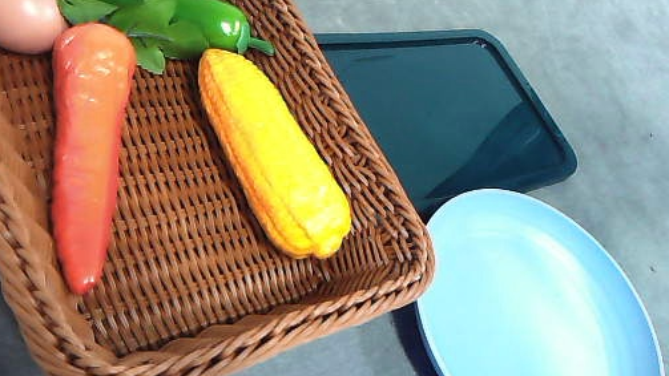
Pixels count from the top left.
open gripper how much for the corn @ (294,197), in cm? 4.3 centimetres.
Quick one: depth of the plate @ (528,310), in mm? 427 millimetres.
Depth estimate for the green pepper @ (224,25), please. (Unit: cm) 35.1 centimetres.
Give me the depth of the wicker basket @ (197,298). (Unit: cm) 30.4 centimetres.
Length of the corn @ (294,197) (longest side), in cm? 13.5 centimetres.
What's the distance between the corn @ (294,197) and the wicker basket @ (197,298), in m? 0.071 metres.
